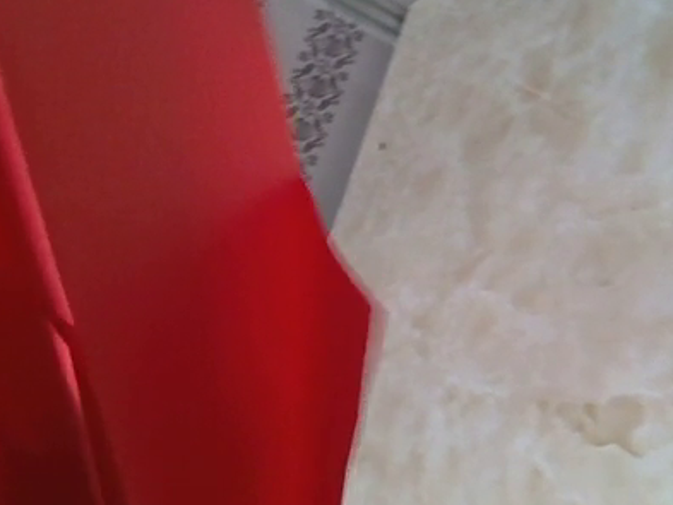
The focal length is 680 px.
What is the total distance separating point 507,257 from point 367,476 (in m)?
0.199

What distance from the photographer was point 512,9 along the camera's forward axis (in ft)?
1.870

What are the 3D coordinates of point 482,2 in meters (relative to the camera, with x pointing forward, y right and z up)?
(0.637, 0.141, 0.241)

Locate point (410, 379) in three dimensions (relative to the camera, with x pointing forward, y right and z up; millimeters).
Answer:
(506, 56, -95)

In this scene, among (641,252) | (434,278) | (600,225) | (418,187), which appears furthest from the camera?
(418,187)

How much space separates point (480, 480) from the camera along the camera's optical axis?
39.1 centimetres

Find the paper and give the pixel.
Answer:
[142, 255]

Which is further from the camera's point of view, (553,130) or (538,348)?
(553,130)

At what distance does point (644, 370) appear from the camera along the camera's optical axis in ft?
1.018

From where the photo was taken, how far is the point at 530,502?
348mm

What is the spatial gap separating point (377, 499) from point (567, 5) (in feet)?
1.276

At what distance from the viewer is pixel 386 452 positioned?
499 mm

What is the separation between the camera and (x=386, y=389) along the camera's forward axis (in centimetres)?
53.3

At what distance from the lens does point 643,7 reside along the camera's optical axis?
408 mm

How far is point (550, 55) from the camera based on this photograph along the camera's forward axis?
48.7 cm

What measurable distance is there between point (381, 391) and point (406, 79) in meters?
0.369

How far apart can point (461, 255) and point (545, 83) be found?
0.463ft

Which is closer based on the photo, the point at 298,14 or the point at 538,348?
the point at 538,348
